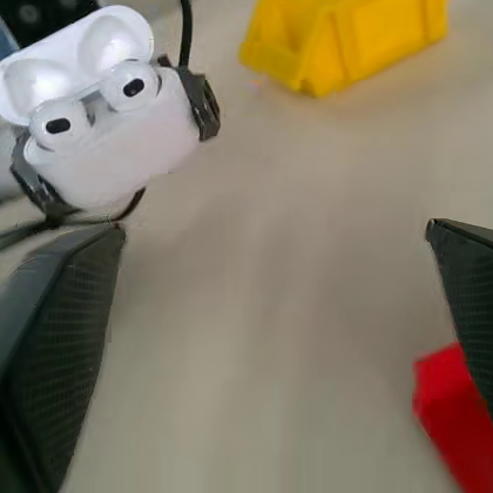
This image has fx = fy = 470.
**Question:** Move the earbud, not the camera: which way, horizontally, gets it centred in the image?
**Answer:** right

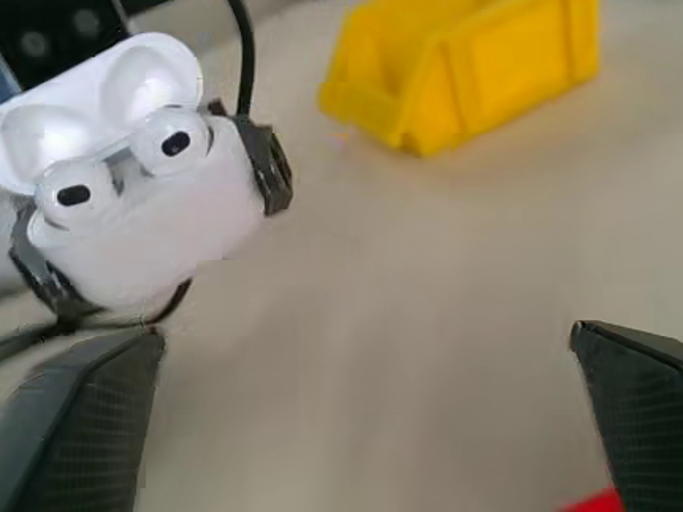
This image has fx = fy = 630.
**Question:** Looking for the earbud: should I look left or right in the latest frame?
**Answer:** left

